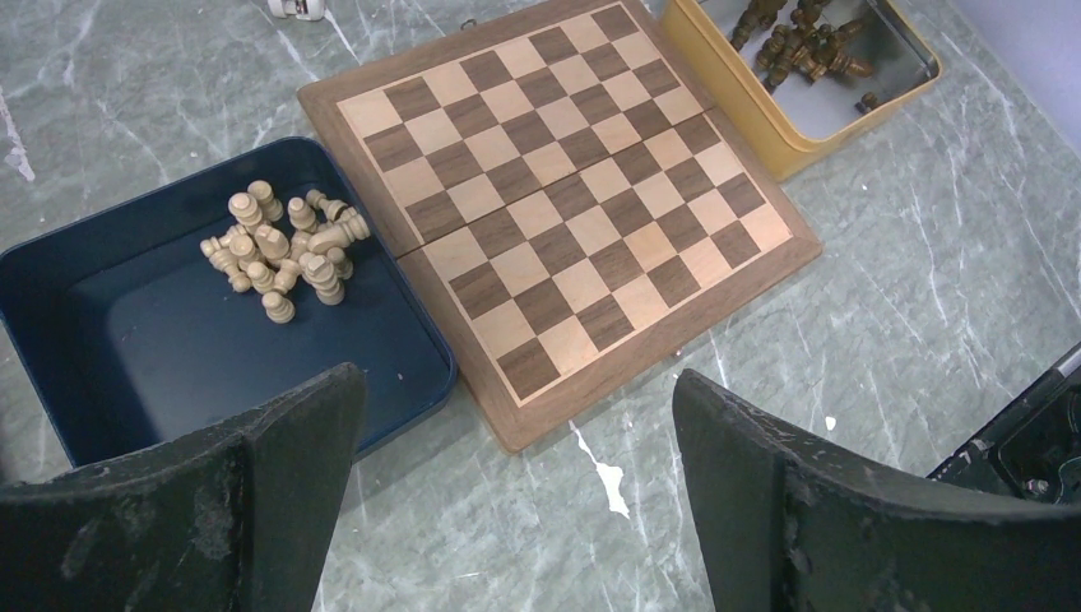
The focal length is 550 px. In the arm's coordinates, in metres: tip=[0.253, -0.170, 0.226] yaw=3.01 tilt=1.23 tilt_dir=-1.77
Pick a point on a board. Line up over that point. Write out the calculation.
Board: pixel (587, 223)
Spot straight below the gripper: (462, 448)
Gap right in the picture ≈ 0.077 m
Gap up in the picture ≈ 0.153 m
Picture right, in the arm's axes = (cos(yaw), sin(yaw)) = (cos(3.01), sin(3.01)) = (-0.991, 0.131)
Picture up, in the arm's axes = (-sin(yaw), cos(yaw)) = (-0.131, -0.991)
Move = gap right × picture right + gap up × picture up = 0.077 × (-0.991, 0.131) + 0.153 × (-0.131, -0.991) = (-0.096, -0.142) m
Target = tip + move = (0.253, -0.170) + (-0.096, -0.142) = (0.157, -0.312) m
Distance to move = √((-0.096)² + (-0.142)²) = 0.171 m
Lined up before moving (within 0.02 m)? 0.171 ≥ 0.02, so no
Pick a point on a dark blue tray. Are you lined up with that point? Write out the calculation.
Dark blue tray: pixel (156, 353)
Spot straight below the gripper: (462, 448)
Gap right in the picture ≈ -0.189 m
Gap up in the picture ≈ 0.049 m
Picture right, in the arm's axes = (cos(yaw), sin(yaw)) = (cos(3.01), sin(3.01)) = (-0.991, 0.131)
Picture up, in the arm's axes = (-sin(yaw), cos(yaw)) = (-0.131, -0.991)
Move = gap right × picture right + gap up × picture up = -0.189 × (-0.991, 0.131) + 0.049 × (-0.131, -0.991) = (0.181, -0.073) m
Target = tip + move = (0.253, -0.170) + (0.181, -0.073) = (0.434, -0.243) m
Distance to move = √(0.181² + (-0.073)²) = 0.195 m
Lined up (within 0.02 m)? 0.195 ≥ 0.02, so no
